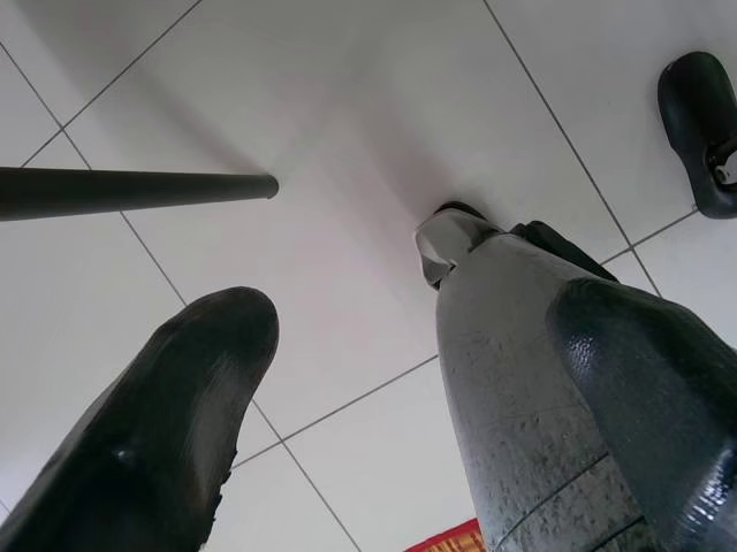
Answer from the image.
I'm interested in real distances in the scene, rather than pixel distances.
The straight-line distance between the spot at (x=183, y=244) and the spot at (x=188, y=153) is 12 centimeters.
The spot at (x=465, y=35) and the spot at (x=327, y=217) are 27 centimeters apart.
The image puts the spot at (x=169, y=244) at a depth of 65 centimeters.
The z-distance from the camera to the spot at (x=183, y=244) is 64 centimeters.
